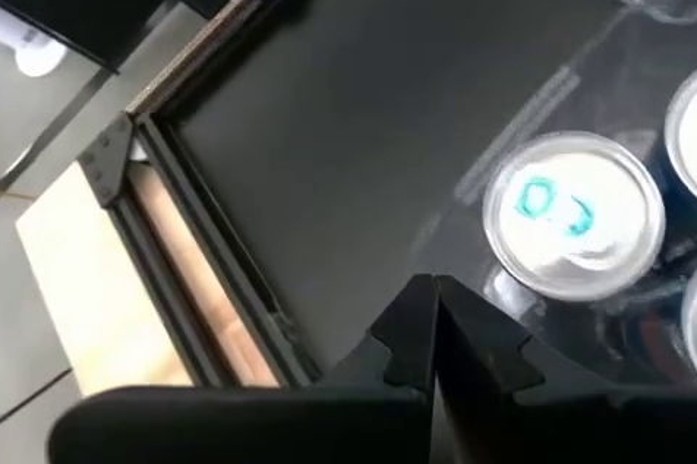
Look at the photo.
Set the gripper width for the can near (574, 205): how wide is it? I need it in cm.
About 5.3 centimetres, judging by the image.

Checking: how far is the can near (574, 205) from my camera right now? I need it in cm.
Around 14.9 centimetres.

